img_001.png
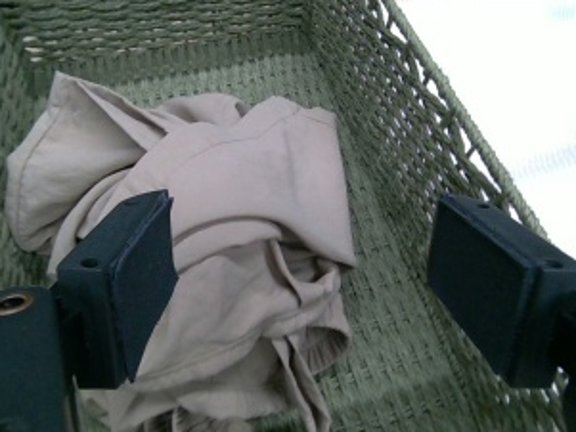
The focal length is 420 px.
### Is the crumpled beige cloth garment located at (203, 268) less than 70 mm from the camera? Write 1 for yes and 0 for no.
0

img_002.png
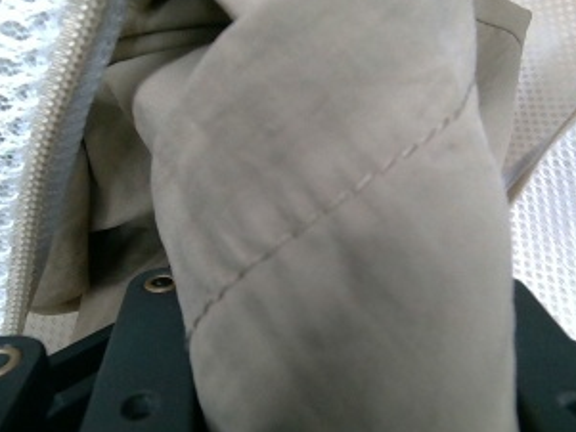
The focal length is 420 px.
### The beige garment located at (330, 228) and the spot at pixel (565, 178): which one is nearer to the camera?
the beige garment located at (330, 228)

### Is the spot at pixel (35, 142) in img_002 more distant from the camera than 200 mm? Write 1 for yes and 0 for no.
0

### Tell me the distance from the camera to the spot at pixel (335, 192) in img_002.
Looks like 57 mm.

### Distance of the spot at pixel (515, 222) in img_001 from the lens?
90 mm from the camera.

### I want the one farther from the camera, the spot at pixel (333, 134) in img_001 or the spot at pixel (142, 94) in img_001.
That would be the spot at pixel (142, 94) in img_001.

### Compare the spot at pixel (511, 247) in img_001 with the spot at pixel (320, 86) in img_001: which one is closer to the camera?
Looks like the spot at pixel (511, 247) in img_001.

